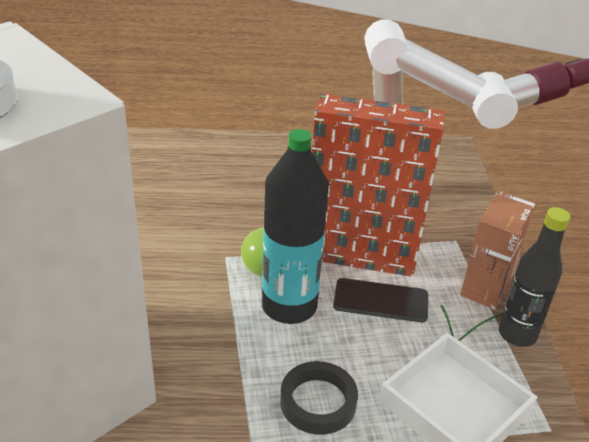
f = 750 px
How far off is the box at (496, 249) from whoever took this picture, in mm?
The distance from the camera to the box at (496, 249) is 1124 mm.
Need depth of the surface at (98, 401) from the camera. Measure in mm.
The surface at (98, 401) is at a depth of 935 mm.
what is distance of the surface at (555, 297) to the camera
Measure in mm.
The camera sees the surface at (555, 297) at a depth of 2112 mm.
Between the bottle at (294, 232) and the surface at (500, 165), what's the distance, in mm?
The direct distance between the bottle at (294, 232) and the surface at (500, 165) works out to 1757 mm.
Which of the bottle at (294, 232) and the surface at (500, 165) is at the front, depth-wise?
In this photo, of the bottle at (294, 232) and the surface at (500, 165), the one closer to the camera is the bottle at (294, 232).
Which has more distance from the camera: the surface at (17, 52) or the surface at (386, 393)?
Checking the surface at (386, 393) against the surface at (17, 52), the farther from the camera turns out to be the surface at (386, 393).
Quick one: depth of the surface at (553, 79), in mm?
As far as I can tell, the surface at (553, 79) is 1168 mm from the camera.
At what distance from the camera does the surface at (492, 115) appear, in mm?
The z-distance from the camera to the surface at (492, 115) is 1154 mm.
